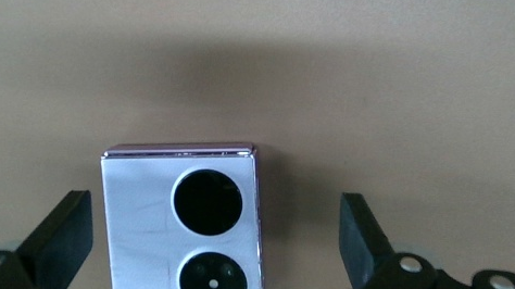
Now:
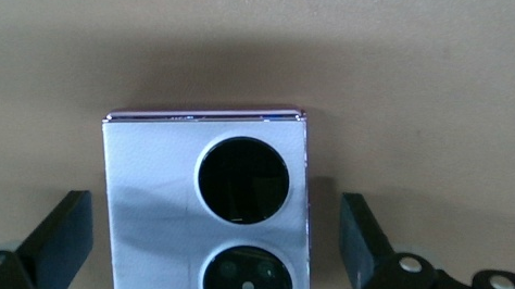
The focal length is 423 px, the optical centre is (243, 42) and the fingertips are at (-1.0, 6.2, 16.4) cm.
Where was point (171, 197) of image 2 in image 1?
[153, 215]
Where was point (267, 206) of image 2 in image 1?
[227, 222]
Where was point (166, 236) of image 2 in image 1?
[151, 245]
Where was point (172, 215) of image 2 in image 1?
[155, 229]
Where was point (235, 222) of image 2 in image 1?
[202, 234]
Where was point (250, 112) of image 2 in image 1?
[213, 149]
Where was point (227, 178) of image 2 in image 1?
[196, 199]
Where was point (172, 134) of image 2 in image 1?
[153, 167]
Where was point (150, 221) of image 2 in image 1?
[138, 233]
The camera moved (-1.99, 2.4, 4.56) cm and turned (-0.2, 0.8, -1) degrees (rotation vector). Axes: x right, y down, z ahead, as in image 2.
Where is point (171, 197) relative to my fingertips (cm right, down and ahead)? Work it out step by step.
In image 1: (153, 215)
Lens distortion: small
Without the rotation = (153, 215) rotated by (0.2, -0.8, 1) degrees = (144, 212)
Shift in x = 144 − 171 = -27 px
Pixels from centre = 144 − 243 = -99 px
Depth = (focal length × move right − pixels from centre × move ahead) / shift = (423 × (-1.99) − (-99) × 4.56) / (-27) = (-841.77 − (-451.44)) / (-27) = -390.33 / (-27) = 14.5 cm
Right of the camera = (x − centre x) × depth / focal length = (171 − 243) × 14.5 / 423 = -2.5 cm
Down from the camera = (y − centre y) × depth / focal length = (197 − 42) × 14.5 / 423 = 5.3 cm
Offset = (right, down, depth) − fingertips = (-2.5, 5.3, 14.5) − (-1.0, 6.2, 16.4) = (-1.5, -0.9, -1.9) cm
Between the fingers? maybe
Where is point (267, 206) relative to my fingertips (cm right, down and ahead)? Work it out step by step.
In image 1: (227, 222)
Lens distortion: small
Without the rotation = (227, 222) rotated by (0.2, -0.8, 1) degrees = (218, 220)
Shift in x = 218 − 267 = -49 px
Pixels from centre = 218 − 243 = -25 px
Depth = (focal length × move right − pixels from centre × move ahead) / shift = (423 × (-1.99) − (-25) × 4.56) / (-49) = (-841.77 − (-114)) / (-49) = -727.77 / (-49) = 14.9 cm
Right of the camera = (x − centre x) × depth / focal length = (267 − 243) × 14.9 / 423 = 0.8 cm
Down from the camera = (y − centre y) × depth / focal length = (206 − 42) × 14.9 / 423 = 5.8 cm
Offset = (right, down, depth) − fingertips = (0.8, 5.8, 14.9) − (-1.0, 6.2, 16.4) = (1.8, -0.4, -1.5) cm
Between the fingers? yes
